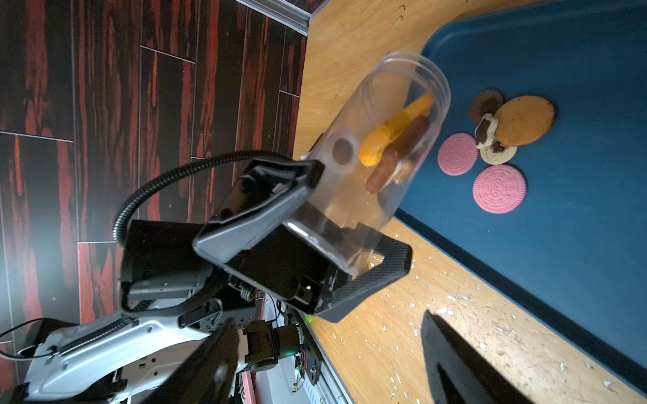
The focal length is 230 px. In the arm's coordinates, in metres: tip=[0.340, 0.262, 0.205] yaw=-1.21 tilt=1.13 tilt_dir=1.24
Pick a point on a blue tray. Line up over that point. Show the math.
Blue tray: at (577, 192)
Spot straight below the gripper: (522, 284)
Error right in the image ≈ 0.041 m
Error up in the image ≈ 0.069 m
Image right, in the arm's axes = (cos(yaw), sin(yaw)) = (cos(-1.21), sin(-1.21)) = (0.353, -0.936)
Image up, in the arm's axes = (-sin(yaw), cos(yaw)) = (0.936, 0.353)
Move = error right × image right + error up × image up = 0.041 × (0.353, -0.936) + 0.069 × (0.936, 0.353) = (0.079, -0.014) m
Target = tip + move = (0.340, 0.262) + (0.079, -0.014) = (0.419, 0.248) m
Length of the move = √(0.079² + (-0.014)²) = 0.080 m
Lined up before moving (within 0.02 m)? 0.080 ≥ 0.02, so no
